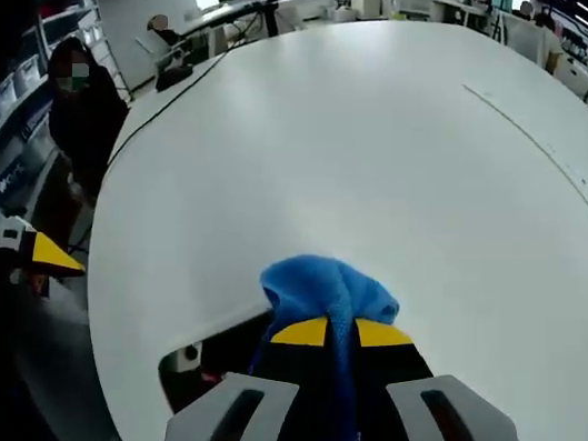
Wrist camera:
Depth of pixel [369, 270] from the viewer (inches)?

5.8

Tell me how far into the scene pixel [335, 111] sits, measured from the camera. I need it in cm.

24.1

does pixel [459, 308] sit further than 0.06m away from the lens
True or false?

true

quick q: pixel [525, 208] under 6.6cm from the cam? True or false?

false

